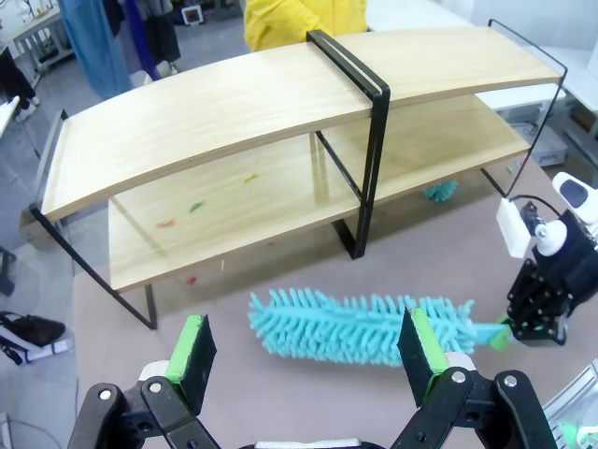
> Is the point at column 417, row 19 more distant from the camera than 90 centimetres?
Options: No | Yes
Yes
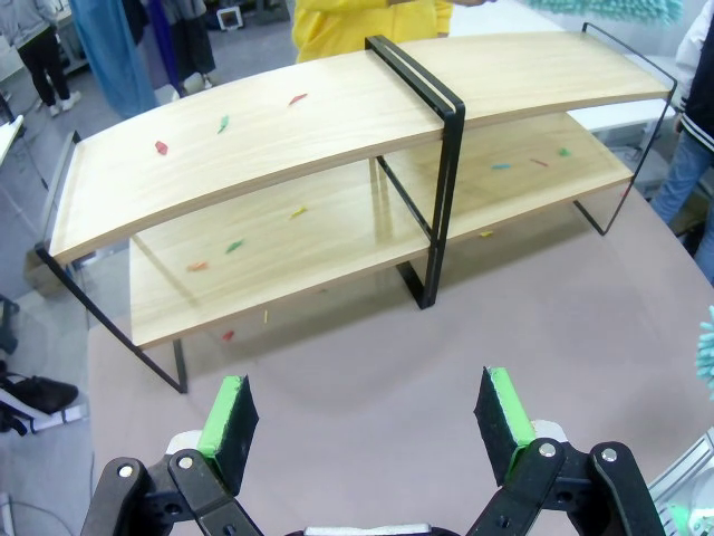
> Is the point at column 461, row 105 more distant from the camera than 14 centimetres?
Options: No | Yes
Yes
